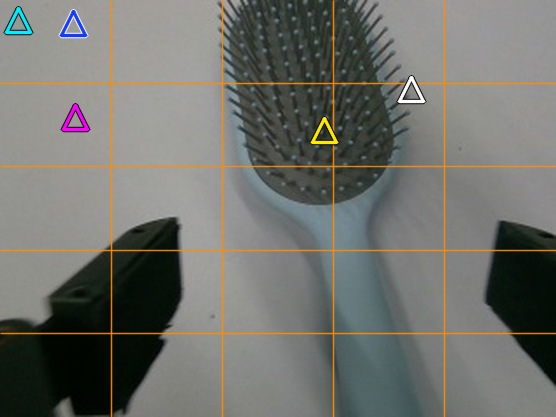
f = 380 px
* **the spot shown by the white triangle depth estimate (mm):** 180
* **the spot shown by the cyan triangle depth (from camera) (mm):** 208
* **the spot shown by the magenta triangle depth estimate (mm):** 192
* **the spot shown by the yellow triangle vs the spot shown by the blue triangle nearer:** spot shown by the yellow triangle
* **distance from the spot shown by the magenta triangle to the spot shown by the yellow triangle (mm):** 126
